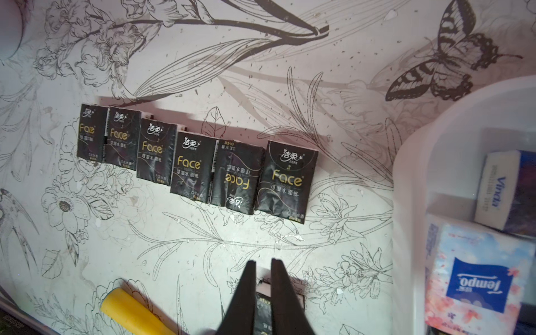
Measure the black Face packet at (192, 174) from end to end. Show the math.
Actual span: about 6.2 cm
Edge pixels: (189, 198), (198, 134)
Span in the image = sqrt((198 - 189)^2 + (198 - 134)^2) = 65 px
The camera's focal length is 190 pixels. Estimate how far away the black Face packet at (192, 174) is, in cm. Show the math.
Distance = focal length * actual span / span in the image = 190 * 6.2 / 65 = 18.1 cm
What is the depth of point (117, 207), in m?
0.249
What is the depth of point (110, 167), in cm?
24.9
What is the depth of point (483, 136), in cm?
14.8
